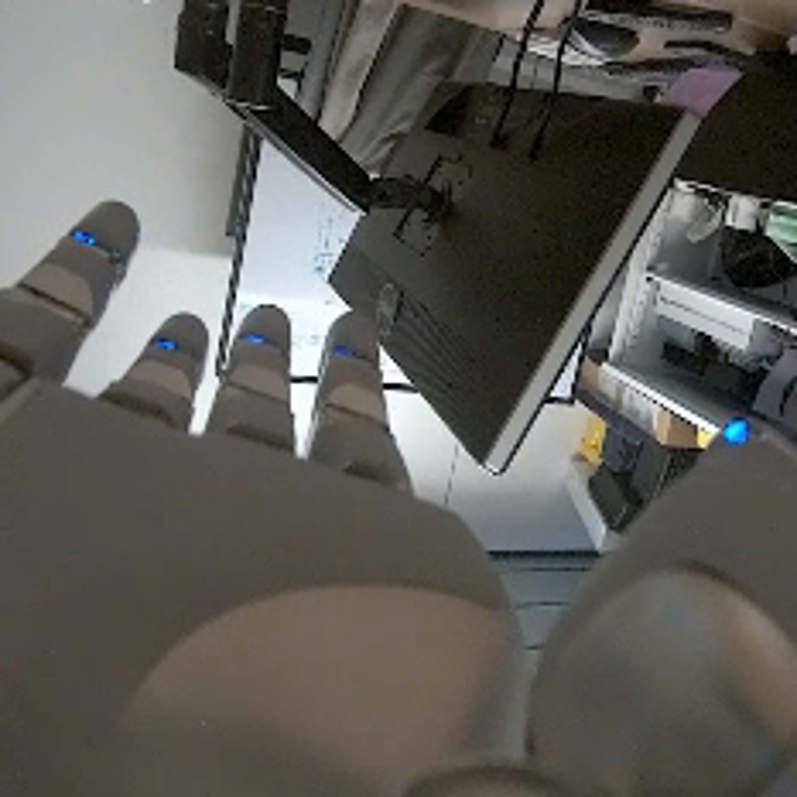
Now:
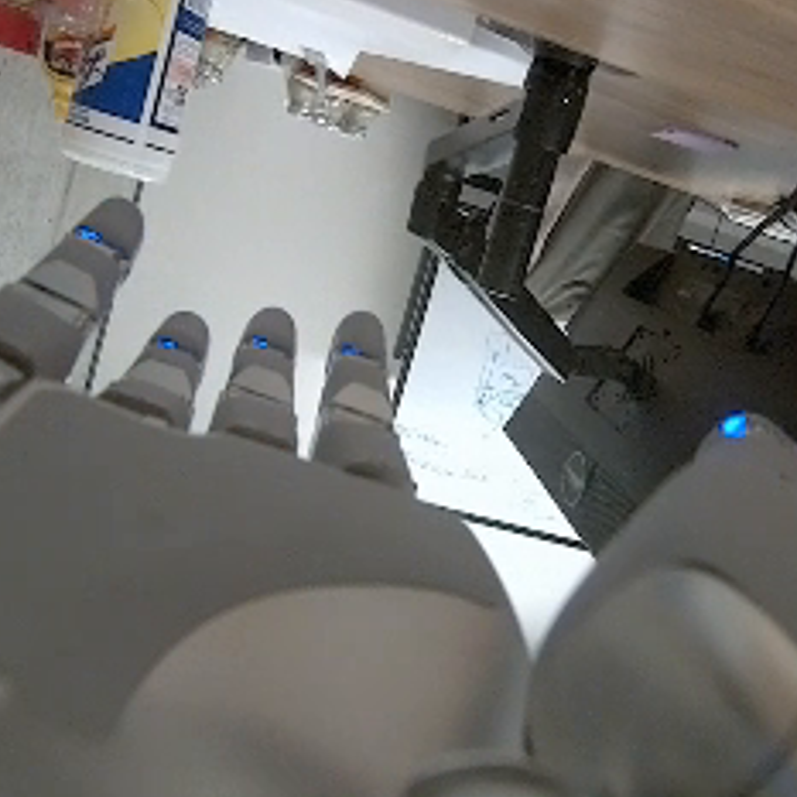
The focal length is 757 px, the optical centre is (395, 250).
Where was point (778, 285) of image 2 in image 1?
[554, 97]
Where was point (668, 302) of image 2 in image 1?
[467, 131]
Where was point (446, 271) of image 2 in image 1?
[271, 143]
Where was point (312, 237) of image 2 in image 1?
[127, 123]
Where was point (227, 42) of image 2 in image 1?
out of view
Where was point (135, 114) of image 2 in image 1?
out of view
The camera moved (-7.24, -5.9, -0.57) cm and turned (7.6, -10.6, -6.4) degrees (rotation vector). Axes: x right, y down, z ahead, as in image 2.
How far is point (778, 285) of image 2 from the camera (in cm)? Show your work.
Same point in image 1: (554, 97)
Lens distortion: small, but non-square pixels can throw off triangulation
Depth by eye ≈ 85.7 cm
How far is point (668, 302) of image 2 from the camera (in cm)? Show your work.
Same point in image 1: (467, 131)
Lens distortion: small, but non-square pixels can throw off triangulation
Depth by eye ≈ 101.1 cm
